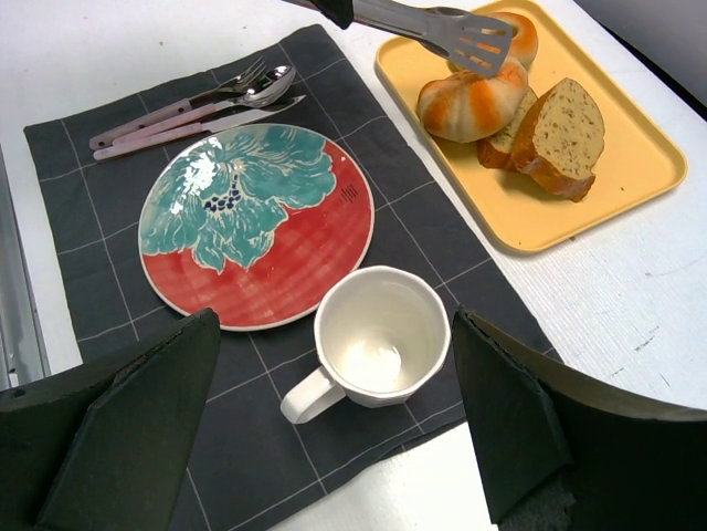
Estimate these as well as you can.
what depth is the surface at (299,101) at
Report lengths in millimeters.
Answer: approximately 486 millimeters
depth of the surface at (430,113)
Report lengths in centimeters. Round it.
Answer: approximately 43 centimeters
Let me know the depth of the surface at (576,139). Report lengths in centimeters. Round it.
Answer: approximately 41 centimeters
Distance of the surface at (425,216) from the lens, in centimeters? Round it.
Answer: approximately 42 centimeters
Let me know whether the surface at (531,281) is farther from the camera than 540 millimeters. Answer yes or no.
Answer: no
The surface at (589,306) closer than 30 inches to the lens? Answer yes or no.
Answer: yes
